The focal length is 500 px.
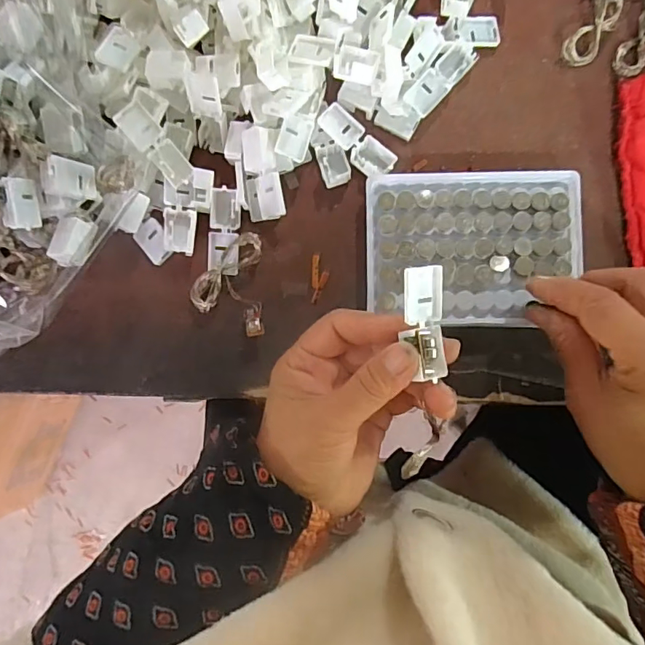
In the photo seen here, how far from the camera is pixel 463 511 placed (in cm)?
30.2

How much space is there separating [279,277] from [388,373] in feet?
0.406

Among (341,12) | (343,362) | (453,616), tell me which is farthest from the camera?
(341,12)

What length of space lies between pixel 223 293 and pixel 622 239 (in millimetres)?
259

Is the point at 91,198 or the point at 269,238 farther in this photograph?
the point at 269,238

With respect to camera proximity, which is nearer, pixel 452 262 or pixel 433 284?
pixel 433 284

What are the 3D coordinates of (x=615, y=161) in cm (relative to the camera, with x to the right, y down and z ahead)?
(19.0, -10.4, 32.2)

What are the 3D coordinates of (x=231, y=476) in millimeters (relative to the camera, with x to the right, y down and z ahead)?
(-46, 77, 249)

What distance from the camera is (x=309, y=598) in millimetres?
228

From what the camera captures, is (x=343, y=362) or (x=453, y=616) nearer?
(x=453, y=616)

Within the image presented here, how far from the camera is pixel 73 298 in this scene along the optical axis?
33.2 cm

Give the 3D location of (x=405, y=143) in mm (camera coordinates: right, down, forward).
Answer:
(55, -119, 331)

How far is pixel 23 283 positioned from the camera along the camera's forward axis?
295 millimetres

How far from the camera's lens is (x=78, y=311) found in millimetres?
332

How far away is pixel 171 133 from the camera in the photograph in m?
0.327

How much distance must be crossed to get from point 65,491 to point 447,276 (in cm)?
106.1

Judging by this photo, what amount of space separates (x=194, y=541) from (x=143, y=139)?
0.232 meters

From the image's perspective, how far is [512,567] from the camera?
23.4cm

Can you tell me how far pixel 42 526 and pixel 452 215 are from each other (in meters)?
1.173

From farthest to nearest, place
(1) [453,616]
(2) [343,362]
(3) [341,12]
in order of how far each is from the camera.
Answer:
(3) [341,12], (2) [343,362], (1) [453,616]

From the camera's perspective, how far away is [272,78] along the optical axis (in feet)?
0.974

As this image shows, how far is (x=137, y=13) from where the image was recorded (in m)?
0.314

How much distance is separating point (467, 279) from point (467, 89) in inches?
5.21
